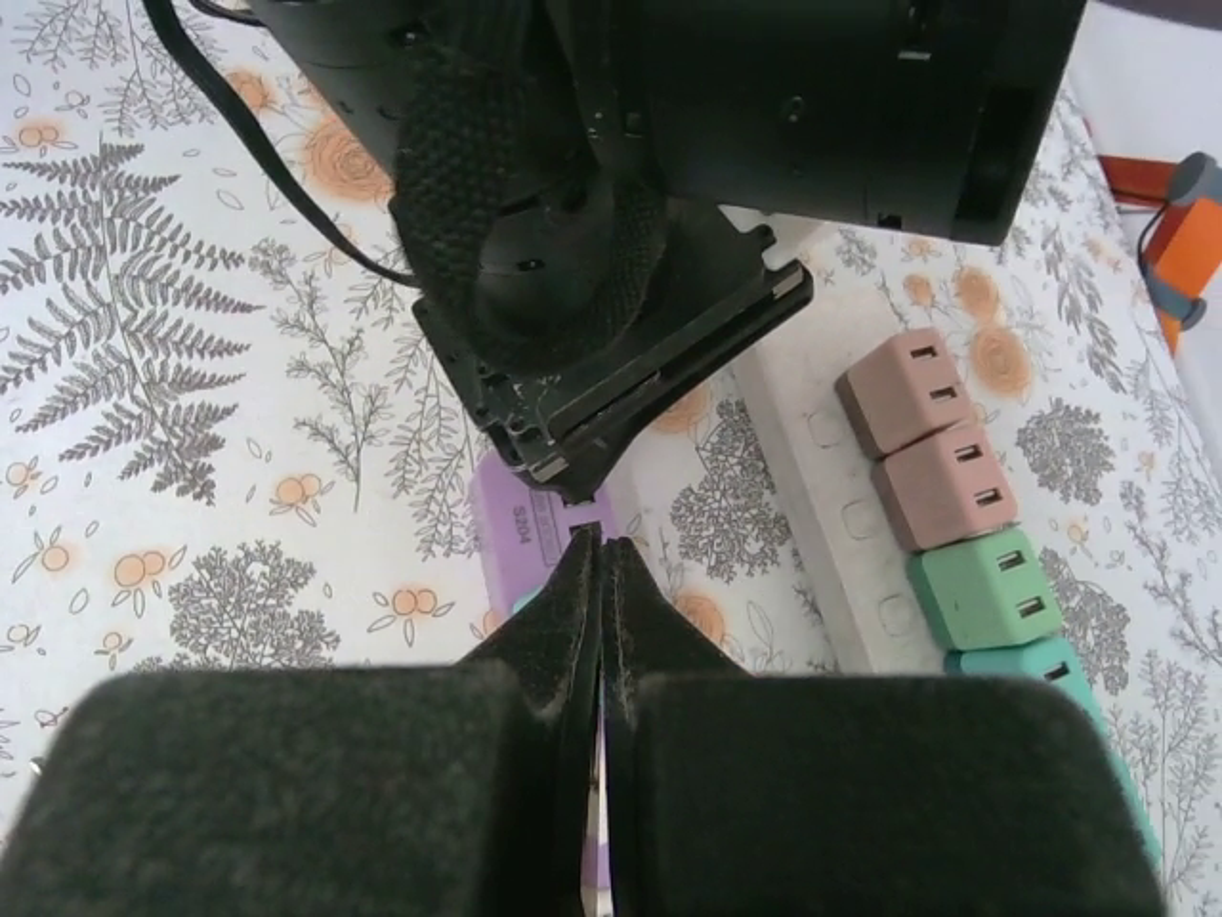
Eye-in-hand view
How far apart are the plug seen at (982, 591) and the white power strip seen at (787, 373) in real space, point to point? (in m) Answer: 0.118 meters
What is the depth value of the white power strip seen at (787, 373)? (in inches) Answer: 13.0 inches
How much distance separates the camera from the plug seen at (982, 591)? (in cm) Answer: 28.1 centimeters
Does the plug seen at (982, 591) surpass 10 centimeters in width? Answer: No
